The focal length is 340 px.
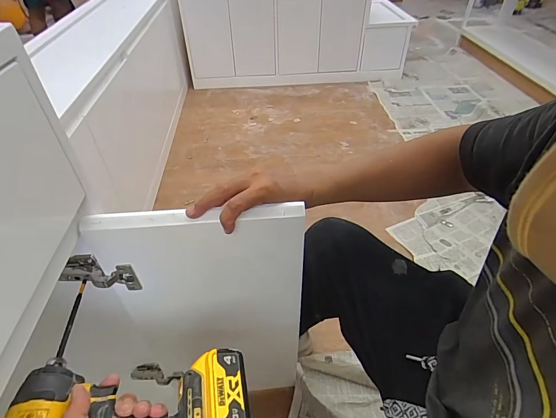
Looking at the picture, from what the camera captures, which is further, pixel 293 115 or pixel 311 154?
pixel 293 115

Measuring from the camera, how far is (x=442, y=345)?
0.44 m

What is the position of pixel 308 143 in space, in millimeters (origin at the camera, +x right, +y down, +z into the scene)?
(149, -322, 1665)

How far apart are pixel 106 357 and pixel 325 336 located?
556 millimetres

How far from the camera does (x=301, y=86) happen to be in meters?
2.14

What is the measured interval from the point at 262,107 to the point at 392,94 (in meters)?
0.81

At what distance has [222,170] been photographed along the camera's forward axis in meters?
1.51

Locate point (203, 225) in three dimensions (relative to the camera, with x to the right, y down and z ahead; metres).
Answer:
(-0.100, 0.023, 0.452)

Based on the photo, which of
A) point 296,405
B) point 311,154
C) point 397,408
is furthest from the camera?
point 311,154

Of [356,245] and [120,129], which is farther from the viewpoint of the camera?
[120,129]

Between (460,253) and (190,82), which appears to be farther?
(190,82)

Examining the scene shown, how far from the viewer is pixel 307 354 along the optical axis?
0.90 meters

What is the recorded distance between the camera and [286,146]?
65.80 inches

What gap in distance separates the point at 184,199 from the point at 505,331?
1.24 meters

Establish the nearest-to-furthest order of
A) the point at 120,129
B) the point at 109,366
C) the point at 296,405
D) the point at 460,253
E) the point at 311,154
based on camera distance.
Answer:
the point at 109,366, the point at 296,405, the point at 460,253, the point at 311,154, the point at 120,129

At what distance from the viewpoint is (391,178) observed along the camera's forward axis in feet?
1.58

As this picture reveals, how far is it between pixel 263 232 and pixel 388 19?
2.06 meters

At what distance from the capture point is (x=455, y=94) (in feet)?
6.78

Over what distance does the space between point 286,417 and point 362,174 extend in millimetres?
649

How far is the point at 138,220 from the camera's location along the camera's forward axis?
1.446 feet

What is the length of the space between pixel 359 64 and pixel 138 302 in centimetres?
205.6

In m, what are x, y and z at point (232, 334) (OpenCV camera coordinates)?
(-0.090, 0.246, 0.665)

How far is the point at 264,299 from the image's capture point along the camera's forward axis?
0.58m
